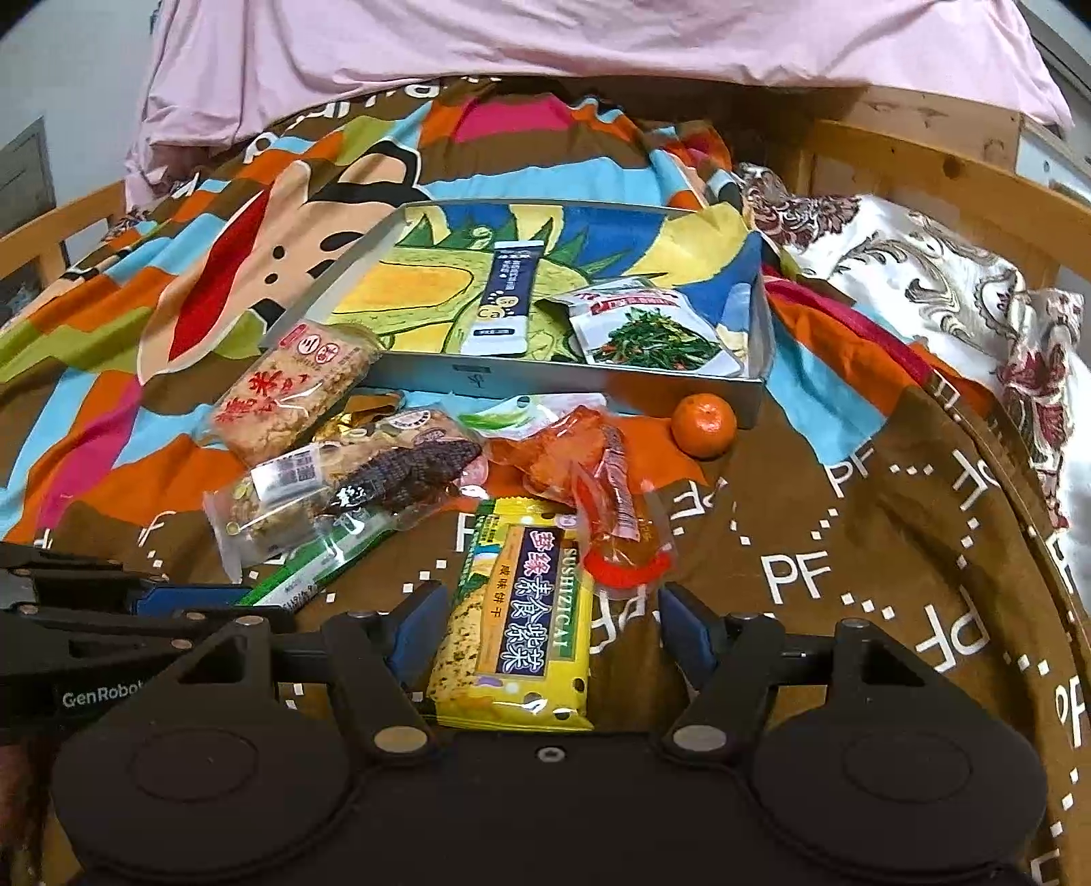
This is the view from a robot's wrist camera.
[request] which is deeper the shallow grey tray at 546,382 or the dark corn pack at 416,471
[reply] The shallow grey tray, by depth.
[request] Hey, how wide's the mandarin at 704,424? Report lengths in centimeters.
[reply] About 3.5 centimeters across.
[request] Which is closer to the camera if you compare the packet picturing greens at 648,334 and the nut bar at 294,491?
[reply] The nut bar.
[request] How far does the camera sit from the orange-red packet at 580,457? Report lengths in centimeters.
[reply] I'd estimate 22.1 centimeters.
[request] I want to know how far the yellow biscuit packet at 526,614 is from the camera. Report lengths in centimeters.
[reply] Maybe 17.8 centimeters.
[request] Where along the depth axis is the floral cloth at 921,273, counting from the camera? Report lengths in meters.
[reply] Somewhere near 0.286 meters.
